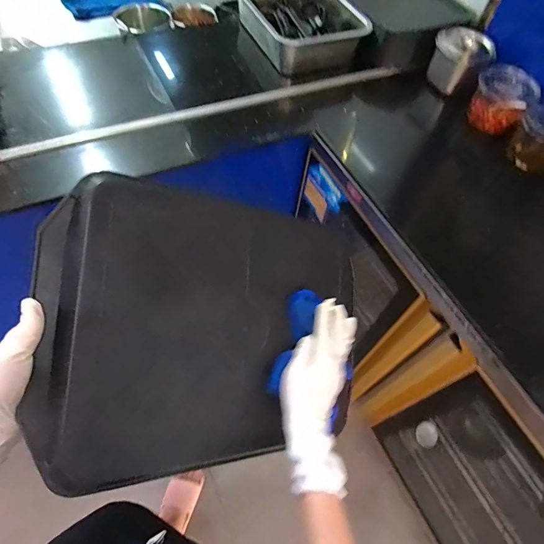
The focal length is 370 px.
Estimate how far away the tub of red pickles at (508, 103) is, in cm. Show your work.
Edges: (525, 71), (473, 127)
Real span ≈ 17.5 cm
Span in pixels = √((525 - 473)² + (127 - 71)²) = 76 px
Distance = focal length · real span / span in pixels = 370 · 17.5 / 76 = 85.2 cm
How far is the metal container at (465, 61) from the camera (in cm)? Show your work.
Edges: (454, 26), (454, 95)
Real span ≈ 16.8 cm
Span in pixels = 95 - 26 = 69 px
Distance = focal length · real span / span in pixels = 370 · 16.8 / 69 = 90.1 cm
